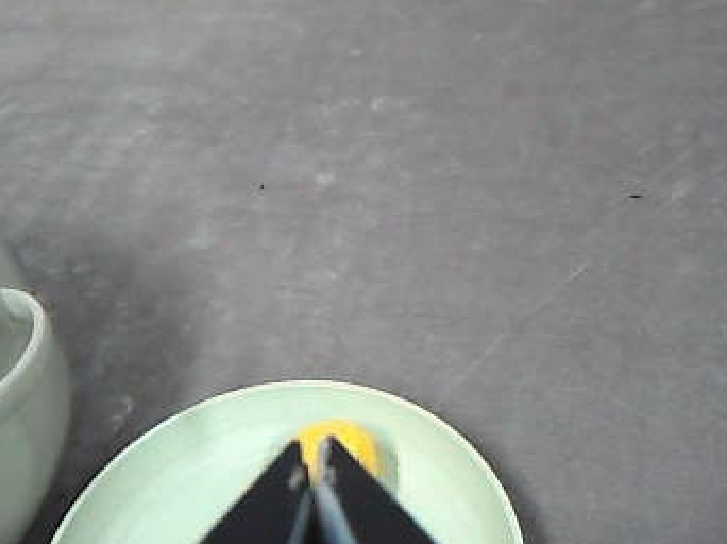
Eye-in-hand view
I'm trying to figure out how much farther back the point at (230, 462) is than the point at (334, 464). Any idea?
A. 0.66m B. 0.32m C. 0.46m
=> B. 0.32m
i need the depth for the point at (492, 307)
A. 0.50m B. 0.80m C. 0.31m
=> A. 0.50m
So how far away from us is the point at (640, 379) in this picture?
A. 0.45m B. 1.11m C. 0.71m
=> A. 0.45m
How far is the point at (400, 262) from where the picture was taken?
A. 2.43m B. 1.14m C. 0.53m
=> C. 0.53m
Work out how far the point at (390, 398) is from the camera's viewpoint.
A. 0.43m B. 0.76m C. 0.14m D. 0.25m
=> A. 0.43m
